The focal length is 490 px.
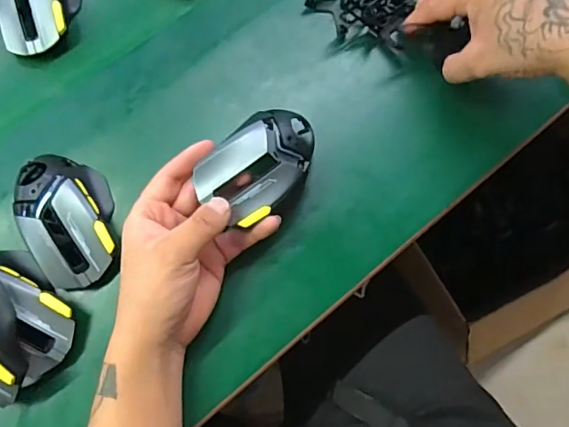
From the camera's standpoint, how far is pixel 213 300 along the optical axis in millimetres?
381

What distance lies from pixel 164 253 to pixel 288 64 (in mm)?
225

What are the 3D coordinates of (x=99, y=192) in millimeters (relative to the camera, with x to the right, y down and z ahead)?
(-155, -18, 400)

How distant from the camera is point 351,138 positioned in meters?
0.439

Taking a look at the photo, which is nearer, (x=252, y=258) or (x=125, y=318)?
(x=125, y=318)

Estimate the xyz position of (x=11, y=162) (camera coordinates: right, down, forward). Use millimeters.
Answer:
(-237, -44, 410)

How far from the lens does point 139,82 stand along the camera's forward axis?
0.435 meters

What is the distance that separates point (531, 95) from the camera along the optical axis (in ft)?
1.487

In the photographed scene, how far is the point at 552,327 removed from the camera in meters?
1.082

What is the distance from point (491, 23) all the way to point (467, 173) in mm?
126

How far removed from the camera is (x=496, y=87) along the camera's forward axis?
45.8 centimetres

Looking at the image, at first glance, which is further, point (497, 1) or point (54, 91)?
point (54, 91)

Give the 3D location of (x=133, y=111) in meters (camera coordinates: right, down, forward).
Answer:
(-0.135, -0.090, 0.428)

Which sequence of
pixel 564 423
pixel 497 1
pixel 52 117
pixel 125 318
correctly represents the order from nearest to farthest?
pixel 125 318
pixel 497 1
pixel 52 117
pixel 564 423

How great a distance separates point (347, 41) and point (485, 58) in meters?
0.128

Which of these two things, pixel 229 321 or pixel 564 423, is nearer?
pixel 229 321

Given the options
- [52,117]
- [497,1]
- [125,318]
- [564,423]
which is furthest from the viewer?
[564,423]

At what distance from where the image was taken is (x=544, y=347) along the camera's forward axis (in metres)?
1.071

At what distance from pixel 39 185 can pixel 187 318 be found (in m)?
0.159

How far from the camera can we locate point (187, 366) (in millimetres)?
374

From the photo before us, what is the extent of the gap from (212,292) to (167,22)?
10.36 inches

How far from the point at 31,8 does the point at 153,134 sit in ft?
0.520

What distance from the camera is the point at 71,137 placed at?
419 millimetres
